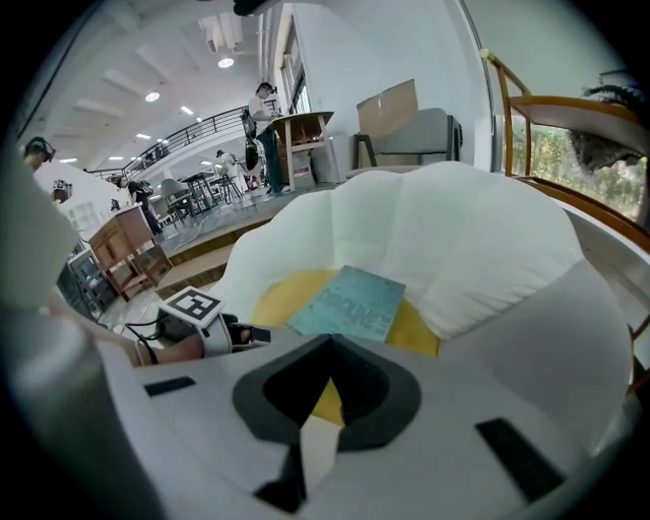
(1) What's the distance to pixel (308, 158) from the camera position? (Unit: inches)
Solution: ~69.8in.
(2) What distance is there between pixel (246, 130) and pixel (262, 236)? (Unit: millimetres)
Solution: ~2046mm.
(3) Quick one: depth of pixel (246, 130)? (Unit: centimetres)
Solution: ~146.1cm.
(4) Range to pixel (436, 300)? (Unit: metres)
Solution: ~0.280m.
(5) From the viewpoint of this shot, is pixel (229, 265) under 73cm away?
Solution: Yes.
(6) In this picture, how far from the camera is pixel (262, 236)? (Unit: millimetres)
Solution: ~452mm.
